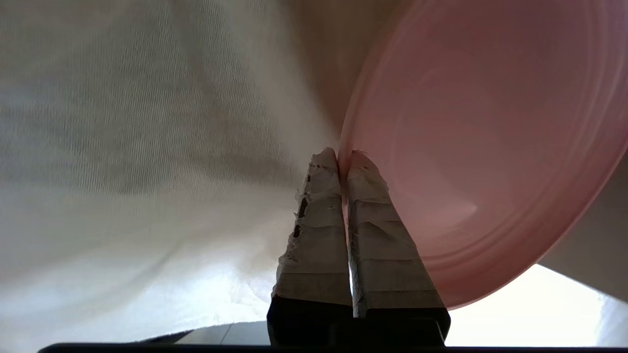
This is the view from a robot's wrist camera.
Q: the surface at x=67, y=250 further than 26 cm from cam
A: No
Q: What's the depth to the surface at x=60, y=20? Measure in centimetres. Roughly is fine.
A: 11 cm
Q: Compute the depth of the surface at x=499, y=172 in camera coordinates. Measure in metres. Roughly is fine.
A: 0.21 m
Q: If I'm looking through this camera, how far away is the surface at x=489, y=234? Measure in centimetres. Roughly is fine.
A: 21 cm
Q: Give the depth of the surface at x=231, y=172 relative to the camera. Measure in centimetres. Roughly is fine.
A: 17 cm
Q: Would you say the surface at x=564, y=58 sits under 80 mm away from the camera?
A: No
